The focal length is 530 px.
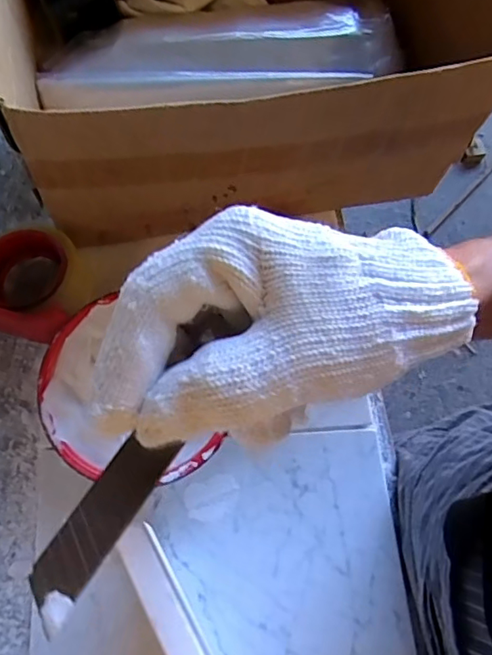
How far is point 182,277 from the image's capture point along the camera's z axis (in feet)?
0.56

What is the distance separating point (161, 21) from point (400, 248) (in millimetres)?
500

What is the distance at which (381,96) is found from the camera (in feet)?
1.27

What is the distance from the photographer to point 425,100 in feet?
1.33

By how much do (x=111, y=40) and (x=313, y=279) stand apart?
486 mm

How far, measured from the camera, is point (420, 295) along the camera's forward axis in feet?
0.58

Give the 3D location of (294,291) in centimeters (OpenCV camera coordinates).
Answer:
(1.5, -1.2, 17.0)

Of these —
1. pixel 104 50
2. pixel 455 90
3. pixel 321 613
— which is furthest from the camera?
pixel 104 50

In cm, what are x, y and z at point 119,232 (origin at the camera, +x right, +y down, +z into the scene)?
(-12.9, -9.8, 52.2)

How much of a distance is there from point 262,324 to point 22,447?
1.282ft

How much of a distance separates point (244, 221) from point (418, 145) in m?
0.35

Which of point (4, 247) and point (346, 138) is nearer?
point (346, 138)

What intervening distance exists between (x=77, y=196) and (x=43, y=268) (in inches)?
4.55

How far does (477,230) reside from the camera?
1475 millimetres

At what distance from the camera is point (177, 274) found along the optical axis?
17.0 cm

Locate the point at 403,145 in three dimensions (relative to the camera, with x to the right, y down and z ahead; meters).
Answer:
(0.138, -0.161, 0.459)

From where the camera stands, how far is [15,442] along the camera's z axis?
0.48m

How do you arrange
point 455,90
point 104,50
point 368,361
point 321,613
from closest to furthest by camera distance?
point 368,361, point 455,90, point 321,613, point 104,50

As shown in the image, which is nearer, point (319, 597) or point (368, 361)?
point (368, 361)

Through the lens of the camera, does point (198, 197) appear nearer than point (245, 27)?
Yes

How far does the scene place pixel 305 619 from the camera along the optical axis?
0.45 metres

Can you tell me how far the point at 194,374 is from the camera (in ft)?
0.54

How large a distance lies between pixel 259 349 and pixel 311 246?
40 millimetres
